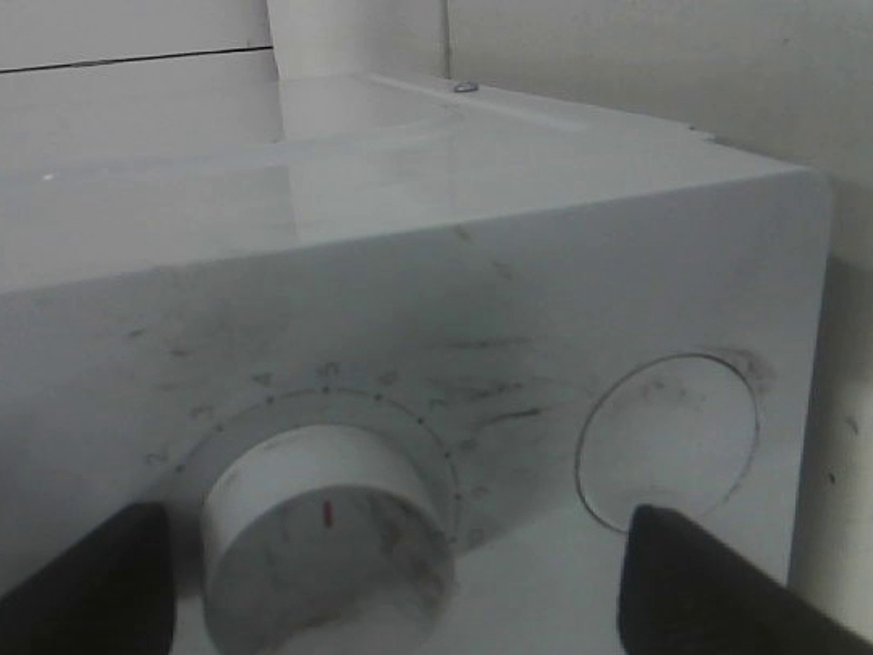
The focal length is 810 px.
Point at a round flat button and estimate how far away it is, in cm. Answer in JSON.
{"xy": [666, 445], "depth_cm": 14.2}
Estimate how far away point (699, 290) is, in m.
0.133
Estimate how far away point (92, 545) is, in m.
0.101
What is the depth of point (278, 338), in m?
0.117
